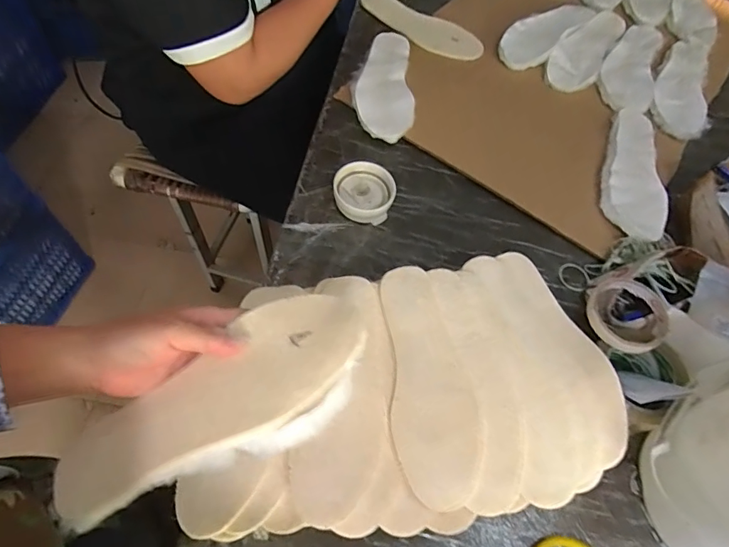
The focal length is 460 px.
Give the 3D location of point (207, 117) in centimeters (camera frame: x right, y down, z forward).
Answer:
(-26.5, -26.3, 77.1)

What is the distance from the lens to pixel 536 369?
18.91 inches

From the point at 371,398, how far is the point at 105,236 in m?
1.325

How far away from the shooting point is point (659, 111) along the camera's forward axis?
76.2 cm

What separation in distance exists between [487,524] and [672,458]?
0.191 metres

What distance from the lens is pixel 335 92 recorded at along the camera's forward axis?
2.422 feet

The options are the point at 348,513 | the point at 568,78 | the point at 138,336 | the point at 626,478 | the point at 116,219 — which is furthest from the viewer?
the point at 116,219

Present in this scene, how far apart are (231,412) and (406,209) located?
400 millimetres

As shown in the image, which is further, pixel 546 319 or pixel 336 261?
pixel 336 261

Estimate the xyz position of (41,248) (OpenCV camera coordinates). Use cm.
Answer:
(-82.8, -6.4, 117.3)

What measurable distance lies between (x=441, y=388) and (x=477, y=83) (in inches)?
22.25

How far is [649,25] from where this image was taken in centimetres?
87.2

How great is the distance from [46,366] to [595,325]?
52.0 cm

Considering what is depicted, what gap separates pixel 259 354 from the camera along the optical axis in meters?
0.351

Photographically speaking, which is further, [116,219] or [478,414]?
[116,219]

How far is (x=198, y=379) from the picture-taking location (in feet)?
1.118

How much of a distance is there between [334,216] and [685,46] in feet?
2.463

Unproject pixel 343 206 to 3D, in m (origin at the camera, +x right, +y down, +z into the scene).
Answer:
(-0.028, -0.090, 0.613)

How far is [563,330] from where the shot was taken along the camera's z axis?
0.512 m

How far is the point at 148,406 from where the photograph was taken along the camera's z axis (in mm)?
341

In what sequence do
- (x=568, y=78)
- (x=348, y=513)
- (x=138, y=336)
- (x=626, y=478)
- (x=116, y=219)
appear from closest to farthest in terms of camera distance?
(x=138, y=336), (x=348, y=513), (x=626, y=478), (x=568, y=78), (x=116, y=219)

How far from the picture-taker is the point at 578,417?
455 millimetres

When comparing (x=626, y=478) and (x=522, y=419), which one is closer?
(x=522, y=419)
